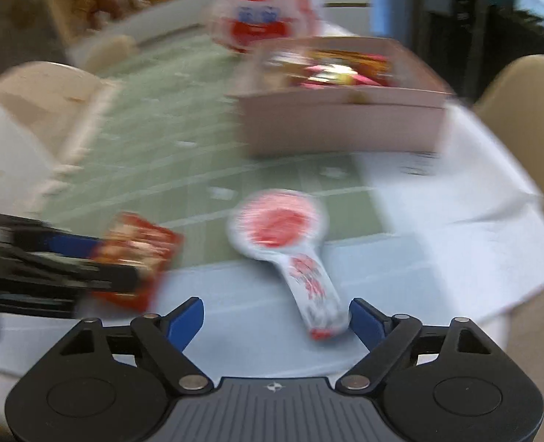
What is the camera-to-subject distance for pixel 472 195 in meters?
0.194

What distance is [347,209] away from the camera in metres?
0.206

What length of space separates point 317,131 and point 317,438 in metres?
0.232

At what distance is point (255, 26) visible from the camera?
0.405 metres

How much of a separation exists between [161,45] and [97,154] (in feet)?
3.920

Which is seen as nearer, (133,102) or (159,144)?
(159,144)

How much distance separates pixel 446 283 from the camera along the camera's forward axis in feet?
0.513

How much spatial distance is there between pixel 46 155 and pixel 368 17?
150.5 cm

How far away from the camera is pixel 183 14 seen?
1.041 m

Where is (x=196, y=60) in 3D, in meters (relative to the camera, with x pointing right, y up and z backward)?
(-0.168, 0.363, -0.529)

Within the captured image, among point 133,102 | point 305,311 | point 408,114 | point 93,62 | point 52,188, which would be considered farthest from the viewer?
point 93,62

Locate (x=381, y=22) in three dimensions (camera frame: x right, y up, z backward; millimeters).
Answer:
(1358, 2538, -2607)

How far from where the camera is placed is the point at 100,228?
0.788ft

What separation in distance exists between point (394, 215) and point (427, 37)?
237.8 centimetres

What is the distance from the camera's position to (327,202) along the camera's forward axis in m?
0.214

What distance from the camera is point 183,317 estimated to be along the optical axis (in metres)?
0.104

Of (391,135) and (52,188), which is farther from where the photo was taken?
(52,188)

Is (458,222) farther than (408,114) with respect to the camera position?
No

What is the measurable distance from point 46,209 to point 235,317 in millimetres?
325

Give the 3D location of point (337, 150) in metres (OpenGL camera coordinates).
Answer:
(0.061, 0.067, -0.248)

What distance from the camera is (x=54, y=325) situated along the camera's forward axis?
17.8 centimetres

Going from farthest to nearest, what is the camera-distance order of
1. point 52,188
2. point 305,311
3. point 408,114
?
point 52,188
point 408,114
point 305,311

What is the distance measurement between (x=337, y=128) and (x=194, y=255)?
6.37 inches
